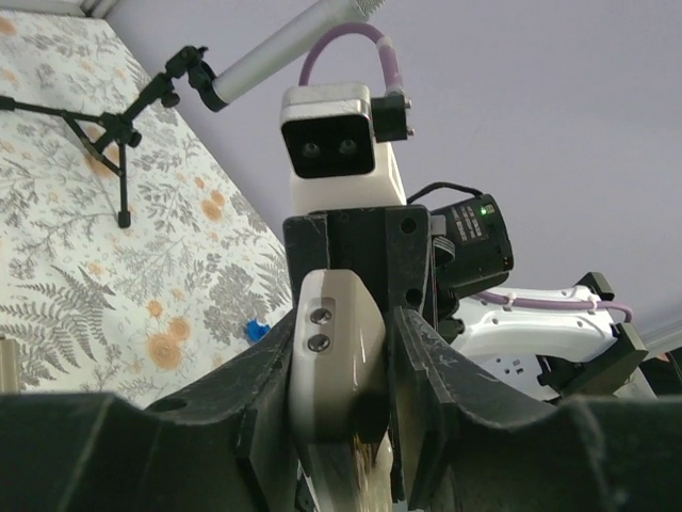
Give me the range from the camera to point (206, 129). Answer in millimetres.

848 mm.

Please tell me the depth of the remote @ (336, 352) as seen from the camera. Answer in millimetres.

106 mm.

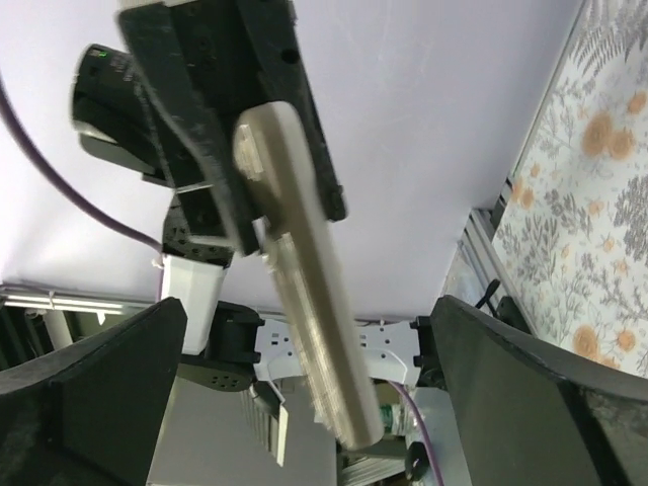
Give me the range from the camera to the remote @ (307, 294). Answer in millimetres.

146 mm.

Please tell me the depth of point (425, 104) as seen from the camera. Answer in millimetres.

676 mm.

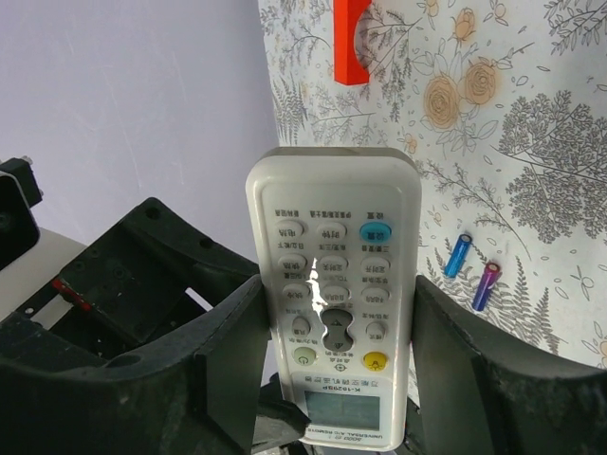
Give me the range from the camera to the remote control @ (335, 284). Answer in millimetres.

125 mm.

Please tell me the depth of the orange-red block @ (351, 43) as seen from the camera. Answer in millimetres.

357 mm.

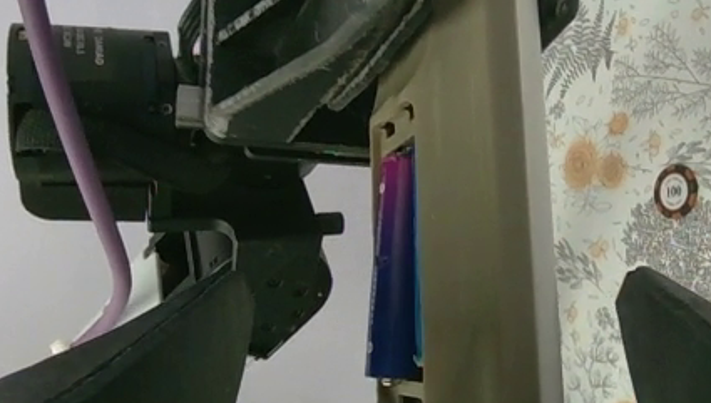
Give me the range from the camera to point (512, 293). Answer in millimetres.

115 mm.

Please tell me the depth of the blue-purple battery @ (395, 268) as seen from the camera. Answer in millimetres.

138 mm.

